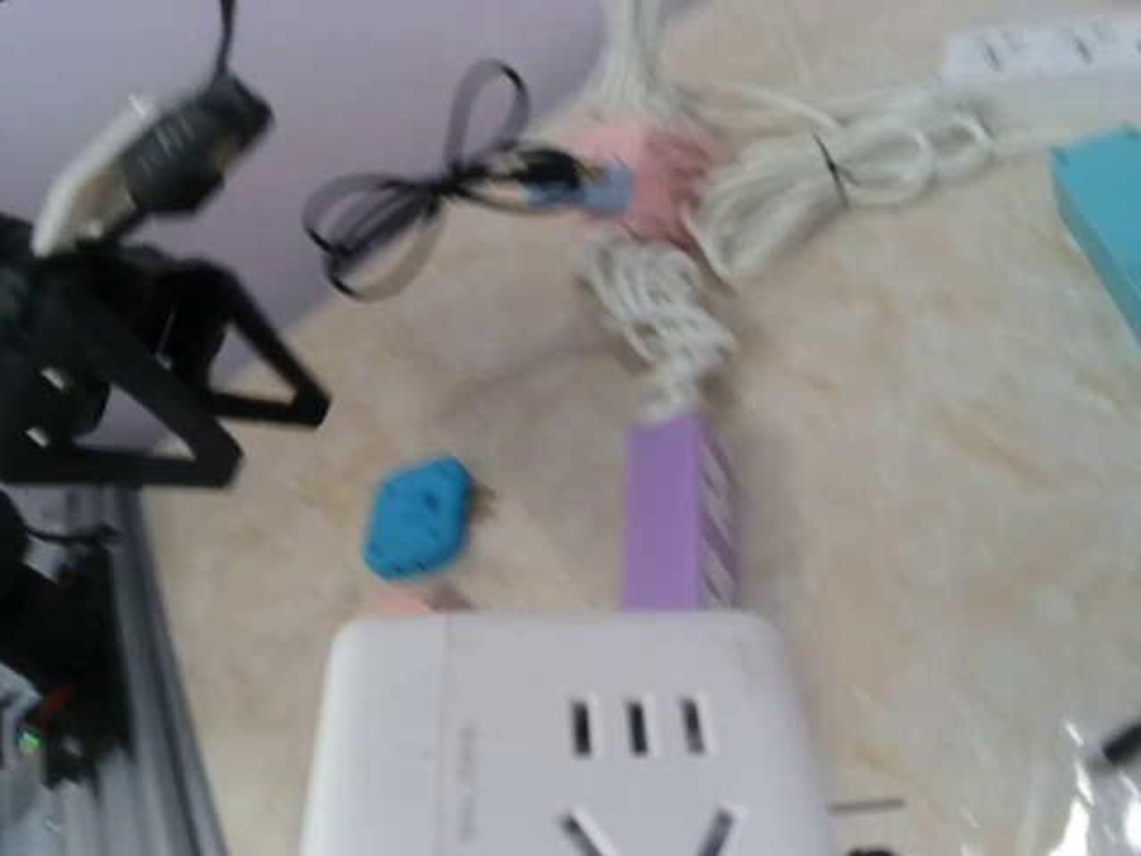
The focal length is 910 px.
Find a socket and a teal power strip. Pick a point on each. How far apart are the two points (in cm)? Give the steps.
Socket: pixel (482, 735), depth ≈ 9.7 cm
Teal power strip: pixel (1095, 170), depth ≈ 36.9 cm
Gap across the image ≈ 29.3 cm
Depth gap = 36.9 - 9.7 = 27.2 cm
Total distance = √(gap across the image² + depth gap²) = √(29.3² + 27.2²) = 40.0 cm
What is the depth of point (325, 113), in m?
0.690
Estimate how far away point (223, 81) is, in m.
0.288
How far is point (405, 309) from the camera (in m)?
0.644
